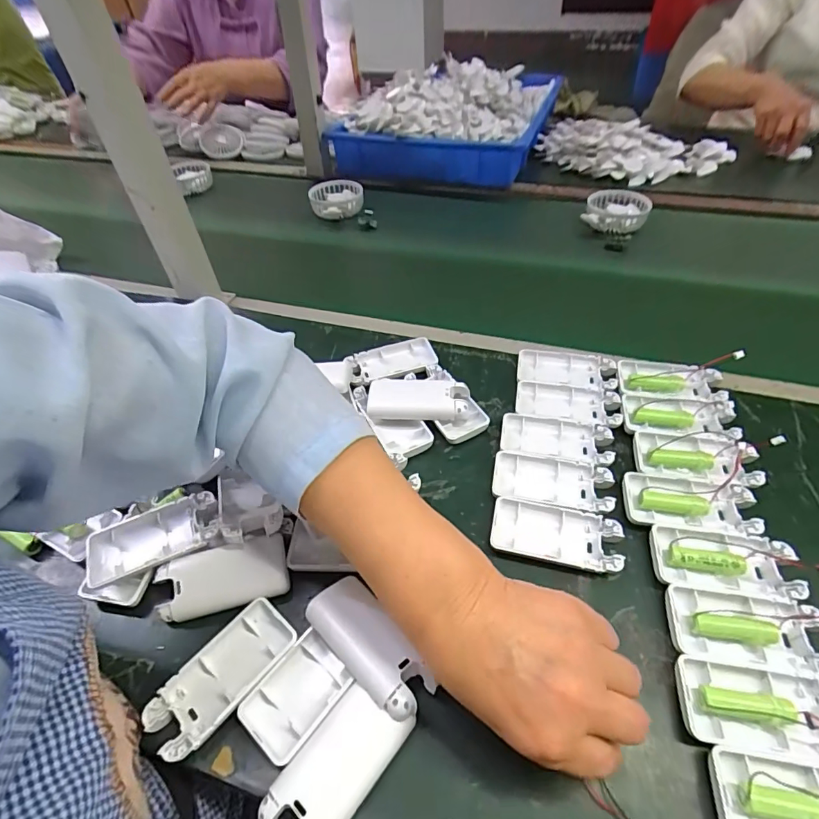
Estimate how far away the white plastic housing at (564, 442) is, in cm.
41.5
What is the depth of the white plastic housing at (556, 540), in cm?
35.6
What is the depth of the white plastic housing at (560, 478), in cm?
38.9
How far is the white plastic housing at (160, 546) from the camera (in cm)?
35.4
